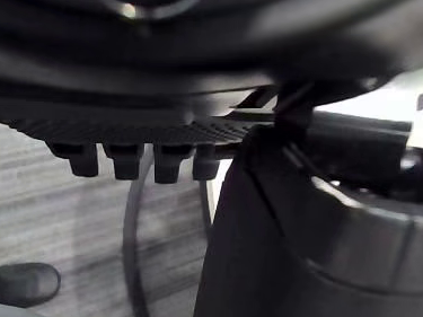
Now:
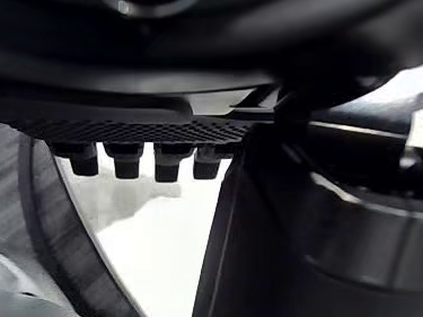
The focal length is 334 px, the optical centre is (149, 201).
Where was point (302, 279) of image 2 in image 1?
on the gripper
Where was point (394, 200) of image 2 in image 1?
on the gripper
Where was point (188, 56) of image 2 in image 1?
on the gripper
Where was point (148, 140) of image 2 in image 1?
on the gripper
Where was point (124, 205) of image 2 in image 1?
hidden
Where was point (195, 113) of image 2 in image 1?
on the gripper
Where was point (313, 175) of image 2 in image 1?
on the gripper
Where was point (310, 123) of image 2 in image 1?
on the gripper
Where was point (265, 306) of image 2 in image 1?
on the gripper
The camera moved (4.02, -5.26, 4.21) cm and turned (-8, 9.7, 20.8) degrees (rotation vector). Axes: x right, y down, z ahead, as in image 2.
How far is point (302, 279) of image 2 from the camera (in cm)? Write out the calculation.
Same point in image 1: it moves with the camera, so can't triangulate
Depth ≈ 4.4 cm
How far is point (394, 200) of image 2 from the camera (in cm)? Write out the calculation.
Same point in image 1: it moves with the camera, so can't triangulate
Depth ≈ 3.9 cm
